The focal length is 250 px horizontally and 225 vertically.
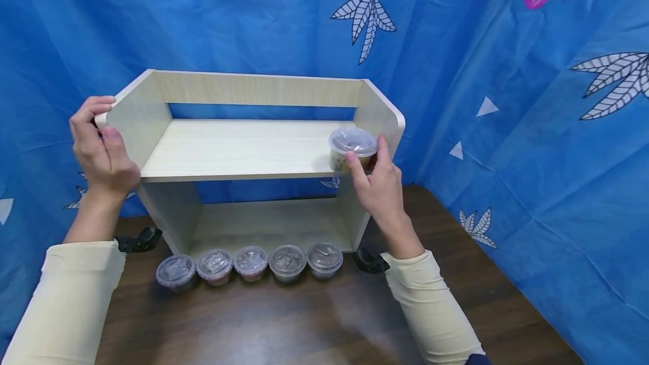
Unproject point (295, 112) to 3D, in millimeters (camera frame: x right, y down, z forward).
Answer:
(-64, -172, 557)

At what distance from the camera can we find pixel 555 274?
528 mm

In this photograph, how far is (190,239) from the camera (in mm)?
593

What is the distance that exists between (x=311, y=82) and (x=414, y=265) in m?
0.400

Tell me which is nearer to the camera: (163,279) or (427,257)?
(427,257)

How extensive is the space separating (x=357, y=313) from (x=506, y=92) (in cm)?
64.4

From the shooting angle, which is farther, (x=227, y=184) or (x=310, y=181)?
(x=310, y=181)

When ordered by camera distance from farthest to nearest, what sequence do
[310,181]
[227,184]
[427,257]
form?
[310,181]
[227,184]
[427,257]

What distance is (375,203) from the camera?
0.352m

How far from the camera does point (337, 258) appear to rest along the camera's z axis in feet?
1.832

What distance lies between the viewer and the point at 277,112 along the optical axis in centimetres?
54.8

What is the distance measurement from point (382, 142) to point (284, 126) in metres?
0.252

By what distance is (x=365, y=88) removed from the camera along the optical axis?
1.639 feet

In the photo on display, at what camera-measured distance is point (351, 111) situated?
0.576 metres

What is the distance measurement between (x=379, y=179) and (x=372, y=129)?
0.157 metres

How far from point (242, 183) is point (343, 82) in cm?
38.2

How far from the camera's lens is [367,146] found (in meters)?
0.401

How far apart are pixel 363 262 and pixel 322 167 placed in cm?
18.2

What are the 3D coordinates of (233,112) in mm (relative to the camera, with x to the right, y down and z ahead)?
(-192, -162, 525)

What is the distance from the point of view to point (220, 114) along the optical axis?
1.713 ft

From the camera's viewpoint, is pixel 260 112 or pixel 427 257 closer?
pixel 427 257

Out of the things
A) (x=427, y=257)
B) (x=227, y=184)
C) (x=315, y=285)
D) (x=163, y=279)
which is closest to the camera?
(x=427, y=257)

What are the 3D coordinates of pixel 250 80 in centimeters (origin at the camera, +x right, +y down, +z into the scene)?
(-13.9, -21.2, 46.7)
